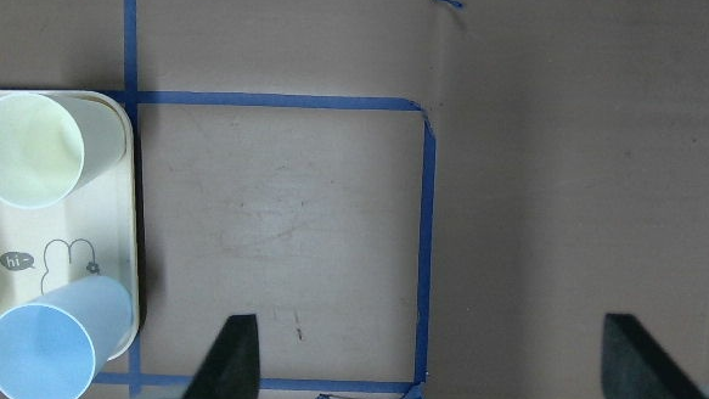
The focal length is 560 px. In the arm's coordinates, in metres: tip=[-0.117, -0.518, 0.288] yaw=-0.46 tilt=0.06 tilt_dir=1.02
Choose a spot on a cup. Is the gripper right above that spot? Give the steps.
Cup: at (61, 336)
Spot straight below the gripper: (408, 174)
Offset right in the image: about -0.279 m
Offset up in the image: about -0.124 m
Image right, in the arm's axes = (cos(yaw), sin(yaw)) = (cos(-0.46), sin(-0.46)) = (0.896, -0.444)
Image up, in the arm's axes = (-sin(yaw), cos(yaw)) = (0.444, 0.896)
Move = offset right * image right + offset up * image up = -0.279 * (0.896, -0.444) + (-0.124) * (0.444, 0.896) = (-0.305, 0.013) m
Goal = tip + move = (-0.117, -0.518) + (-0.305, 0.013) = (-0.422, -0.505) m
Length of the move = sqrt((-0.305)^2 + 0.013^2) = 0.305 m
Lined up (within 0.02 m)? 0.305 >= 0.02, so no
